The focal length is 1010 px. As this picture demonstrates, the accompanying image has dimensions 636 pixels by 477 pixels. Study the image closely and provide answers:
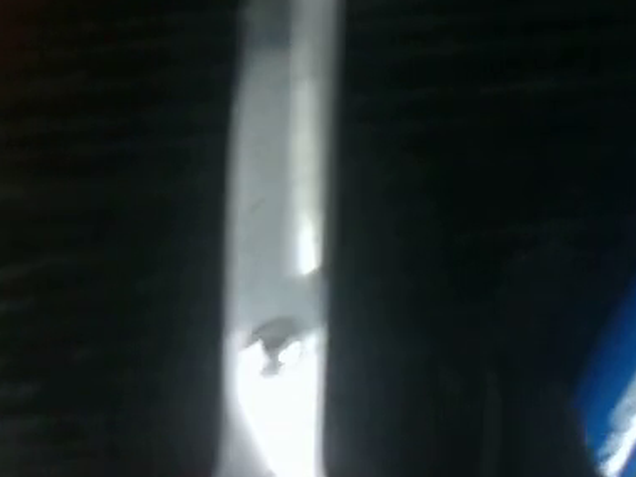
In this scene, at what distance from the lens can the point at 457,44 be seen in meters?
0.164

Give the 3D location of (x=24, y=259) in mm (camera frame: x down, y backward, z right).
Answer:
(4, -176, -51)

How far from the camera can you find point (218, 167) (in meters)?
0.170

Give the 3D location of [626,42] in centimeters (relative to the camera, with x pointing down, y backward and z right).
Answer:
(-3.1, -16.3, 4.9)

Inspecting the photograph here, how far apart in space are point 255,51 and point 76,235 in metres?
0.045

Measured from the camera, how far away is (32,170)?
0.171 metres

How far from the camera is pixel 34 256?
0.175 meters

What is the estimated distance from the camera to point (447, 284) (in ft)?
0.572

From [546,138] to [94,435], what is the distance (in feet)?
0.314

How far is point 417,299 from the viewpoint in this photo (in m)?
0.175

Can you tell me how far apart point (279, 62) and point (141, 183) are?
0.031 metres

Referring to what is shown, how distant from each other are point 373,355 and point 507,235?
0.103ft

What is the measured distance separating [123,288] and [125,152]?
0.95 inches

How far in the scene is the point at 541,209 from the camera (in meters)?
0.171

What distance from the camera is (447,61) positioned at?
0.540 ft

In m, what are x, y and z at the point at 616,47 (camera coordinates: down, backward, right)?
(-0.031, -0.163, 0.048)

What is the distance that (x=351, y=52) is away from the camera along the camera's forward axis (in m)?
0.165
